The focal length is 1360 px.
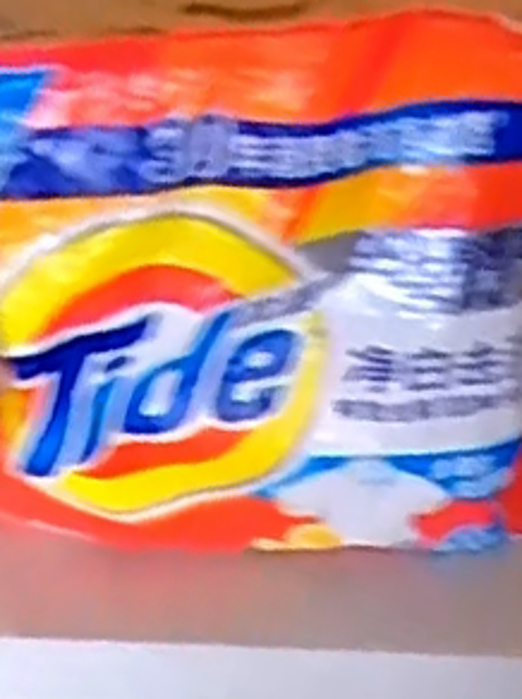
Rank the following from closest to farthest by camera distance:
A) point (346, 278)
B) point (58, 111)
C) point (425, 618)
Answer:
point (58, 111) < point (346, 278) < point (425, 618)

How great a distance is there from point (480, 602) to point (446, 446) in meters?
0.06

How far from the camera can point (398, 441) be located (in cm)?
41.1

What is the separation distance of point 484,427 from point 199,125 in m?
0.13

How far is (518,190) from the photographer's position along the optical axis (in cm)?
37.7

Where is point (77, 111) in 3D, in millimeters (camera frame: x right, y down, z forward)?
(-47, -61, 353)

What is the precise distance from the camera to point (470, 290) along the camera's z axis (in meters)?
0.39

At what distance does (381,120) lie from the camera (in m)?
0.36

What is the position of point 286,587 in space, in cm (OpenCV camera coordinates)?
(0.8, 7.7, 43.6)

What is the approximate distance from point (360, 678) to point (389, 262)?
0.458 feet

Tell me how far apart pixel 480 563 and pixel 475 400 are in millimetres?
68

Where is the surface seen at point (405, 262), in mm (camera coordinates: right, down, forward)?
(41, -24, 385)

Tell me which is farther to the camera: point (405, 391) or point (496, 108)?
point (405, 391)

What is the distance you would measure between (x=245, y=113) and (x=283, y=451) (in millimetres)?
110

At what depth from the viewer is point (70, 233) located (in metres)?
0.36

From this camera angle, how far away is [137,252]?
368 mm

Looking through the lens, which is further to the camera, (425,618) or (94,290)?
(425,618)

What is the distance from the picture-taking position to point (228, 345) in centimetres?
39.4

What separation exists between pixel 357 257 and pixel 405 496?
0.08 m

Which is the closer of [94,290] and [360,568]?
[94,290]

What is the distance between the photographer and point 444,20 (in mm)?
342

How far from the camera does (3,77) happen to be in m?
0.35

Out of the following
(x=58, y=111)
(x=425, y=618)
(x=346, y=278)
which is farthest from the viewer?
(x=425, y=618)
